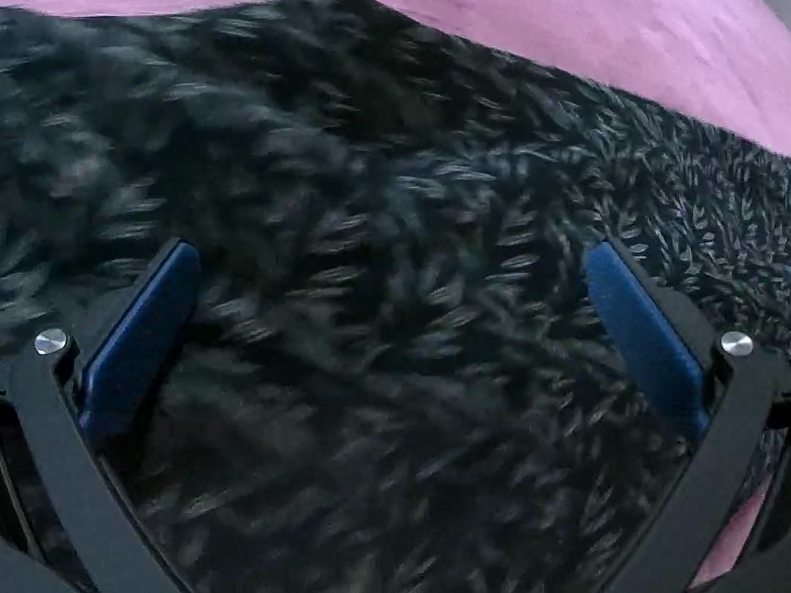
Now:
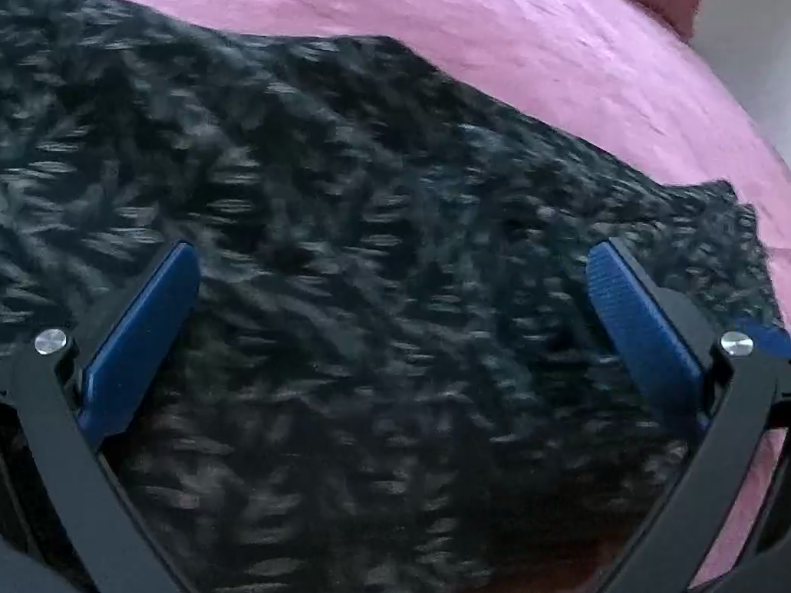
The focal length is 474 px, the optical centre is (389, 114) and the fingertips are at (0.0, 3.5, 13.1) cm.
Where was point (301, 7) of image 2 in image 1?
out of view
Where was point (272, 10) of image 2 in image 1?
out of view
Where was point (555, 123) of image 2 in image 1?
[583, 69]
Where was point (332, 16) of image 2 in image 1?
out of view
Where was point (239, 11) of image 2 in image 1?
out of view
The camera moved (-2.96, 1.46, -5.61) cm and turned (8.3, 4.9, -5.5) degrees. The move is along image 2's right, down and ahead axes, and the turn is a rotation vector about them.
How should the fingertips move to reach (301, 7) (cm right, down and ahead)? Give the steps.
Match in image 1: out of view, so can't triangulate
Estimated depth ≈ 27.5 cm
Right of the camera ≈ -5.2 cm
Down from the camera ≈ -6.4 cm
Offset = (right, down, depth) - fingertips = (-5.2, -6.4, 27.5) - (0.0, 3.5, 13.1) = (-5.2, -9.9, 14.4) cm
Would the fingertips close on that exact spot? no
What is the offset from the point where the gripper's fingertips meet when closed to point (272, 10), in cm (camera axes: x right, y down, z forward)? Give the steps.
Match in image 1: out of view, so can't triangulate
Estimated depth ≈ 25.7 cm
Right of the camera ≈ -6.6 cm
Down from the camera ≈ -5.9 cm
Offset = (right, down, depth) - fingertips = (-6.6, -5.9, 25.7) - (0.0, 3.5, 13.1) = (-6.6, -9.4, 12.6) cm
Would the fingertips close on that exact spot? no
